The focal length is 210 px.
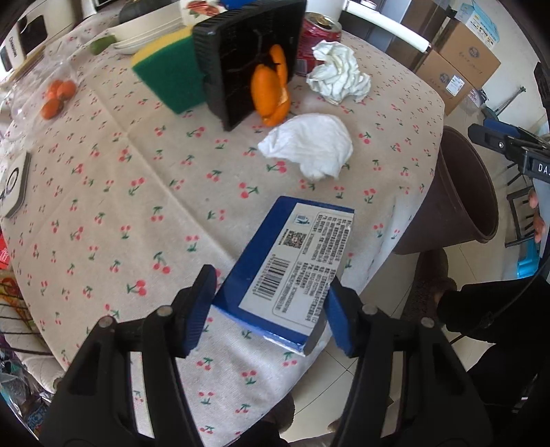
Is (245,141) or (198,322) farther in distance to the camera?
(245,141)

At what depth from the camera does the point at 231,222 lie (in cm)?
16.0

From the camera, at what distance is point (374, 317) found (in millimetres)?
68

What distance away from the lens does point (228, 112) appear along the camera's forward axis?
165 millimetres

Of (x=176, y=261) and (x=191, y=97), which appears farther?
(x=191, y=97)

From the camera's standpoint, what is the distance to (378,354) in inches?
1.98

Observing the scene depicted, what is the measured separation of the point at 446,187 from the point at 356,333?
0.33m

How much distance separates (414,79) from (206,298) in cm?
52.9

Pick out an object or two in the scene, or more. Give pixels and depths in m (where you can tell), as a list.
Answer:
- table (103, 193): 0.154 m
- blue carton (292, 265)

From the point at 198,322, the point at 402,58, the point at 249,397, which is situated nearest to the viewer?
the point at 198,322

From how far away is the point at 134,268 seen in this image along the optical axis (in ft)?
0.45

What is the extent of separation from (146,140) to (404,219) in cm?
27.7

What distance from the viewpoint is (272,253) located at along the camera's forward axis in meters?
0.12

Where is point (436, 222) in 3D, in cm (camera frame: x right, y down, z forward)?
(32.4, 1.1, 30.4)

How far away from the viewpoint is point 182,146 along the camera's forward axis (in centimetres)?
17.8

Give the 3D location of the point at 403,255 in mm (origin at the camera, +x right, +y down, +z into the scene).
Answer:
(395, 114, 509)

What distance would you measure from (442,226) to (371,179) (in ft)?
0.83

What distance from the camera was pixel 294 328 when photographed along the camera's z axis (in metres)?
0.09
